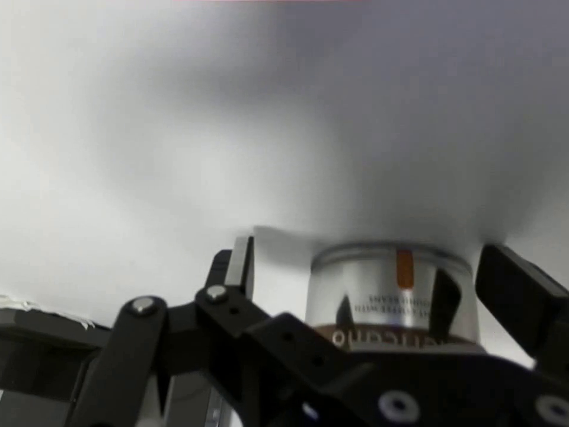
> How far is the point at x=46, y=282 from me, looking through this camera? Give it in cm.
about 29.3 centimetres
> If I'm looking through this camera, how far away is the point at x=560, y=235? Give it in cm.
about 14.3 centimetres
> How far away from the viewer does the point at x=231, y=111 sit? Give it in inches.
about 4.2 inches
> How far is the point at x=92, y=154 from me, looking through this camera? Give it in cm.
about 13.2 centimetres
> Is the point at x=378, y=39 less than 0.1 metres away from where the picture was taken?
yes
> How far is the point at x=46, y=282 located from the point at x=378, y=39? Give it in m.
about 0.299 metres
